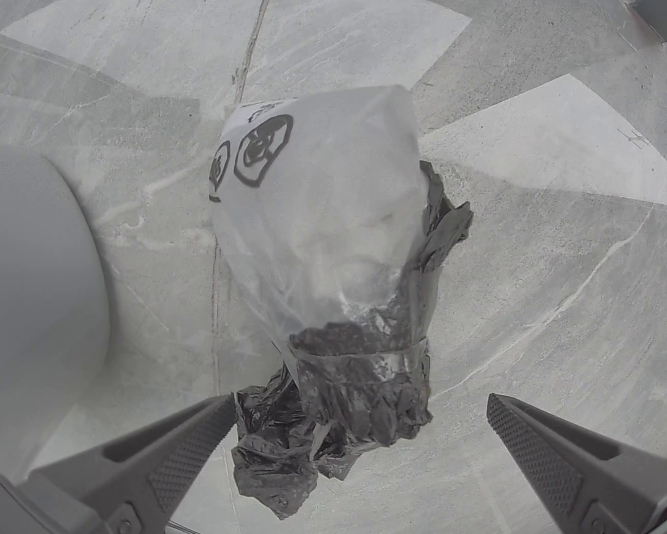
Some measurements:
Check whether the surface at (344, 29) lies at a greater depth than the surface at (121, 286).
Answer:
No
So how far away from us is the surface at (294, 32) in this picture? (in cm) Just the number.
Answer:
10.4
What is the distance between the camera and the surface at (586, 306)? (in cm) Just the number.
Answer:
16.0
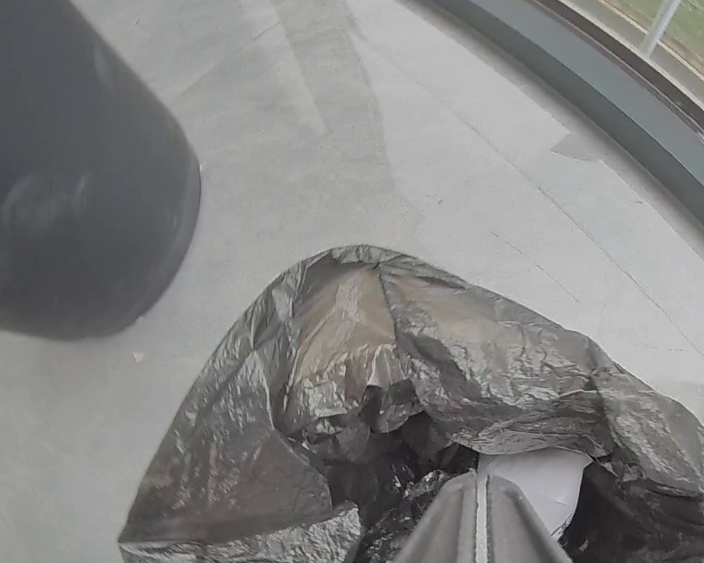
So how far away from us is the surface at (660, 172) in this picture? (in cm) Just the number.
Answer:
31.2
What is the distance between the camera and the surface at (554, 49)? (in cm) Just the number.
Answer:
34.8
